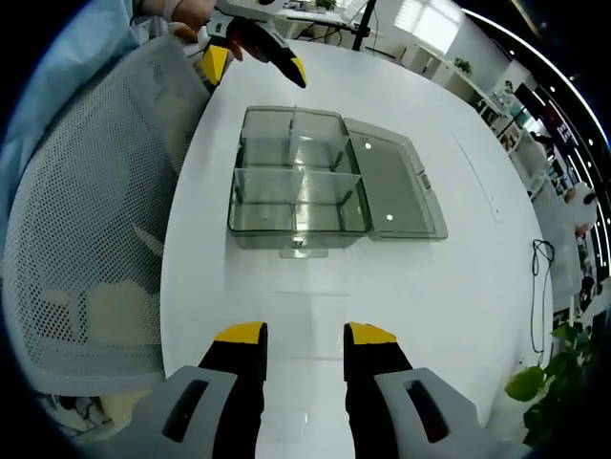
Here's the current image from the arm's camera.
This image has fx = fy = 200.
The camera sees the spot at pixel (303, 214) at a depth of 20.7 cm.
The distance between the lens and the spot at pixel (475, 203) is 28.9 cm.
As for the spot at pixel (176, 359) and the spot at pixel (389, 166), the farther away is the spot at pixel (389, 166).
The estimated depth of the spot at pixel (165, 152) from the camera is 22.4 cm.
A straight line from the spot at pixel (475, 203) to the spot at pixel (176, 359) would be 51.0 cm long.
